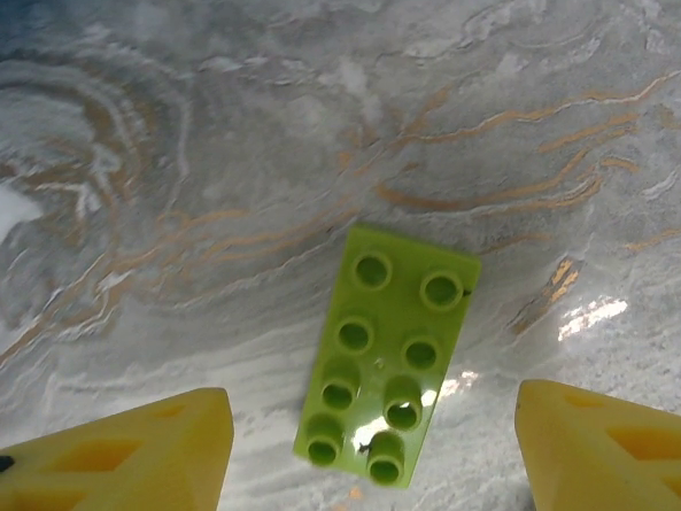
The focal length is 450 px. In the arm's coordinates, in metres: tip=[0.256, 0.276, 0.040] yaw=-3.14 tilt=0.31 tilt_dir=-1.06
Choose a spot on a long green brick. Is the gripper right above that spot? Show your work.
Long green brick: at (385, 355)
Spot straight below the gripper: (383, 370)
Error right in the image ~ 0.000 m
Error up in the image ~ 0.004 m
Image right, in the arm's axes = (cos(yaw), sin(yaw)) = (cos(-3.14), sin(-3.14)) = (-1.000, -0.002)
Image up, in the arm's axes = (-sin(yaw), cos(yaw)) = (0.002, -1.000)
Move = error right * image right + error up * image up = 0.000 * (-1.000, -0.002) + 0.004 * (0.002, -1.000) = (0.000, -0.004) m
Target = tip + move = (0.256, 0.276) + (0.000, -0.004) = (0.256, 0.272) m
Length of the move = sqrt(0.000**2 + (-0.004)**2) = 0.004 m
Lined up (within 0.02 m)? 0.004 < 0.02, so yes
